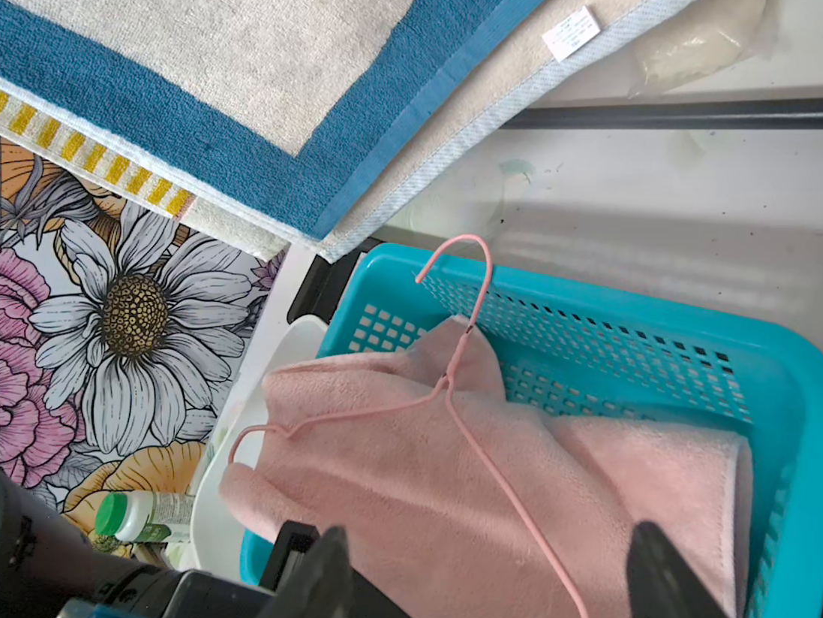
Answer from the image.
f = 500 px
Q: If this photo were flipped vertically, which side would the basket at <598, 351> be on, left or right?
Options: left | right
A: right
Q: If air were blown at the basket at <598, 351> from the outside inward toward the photo's middle, which way would the basket at <598, 351> be pushed, right or left?
Options: left | right
A: left
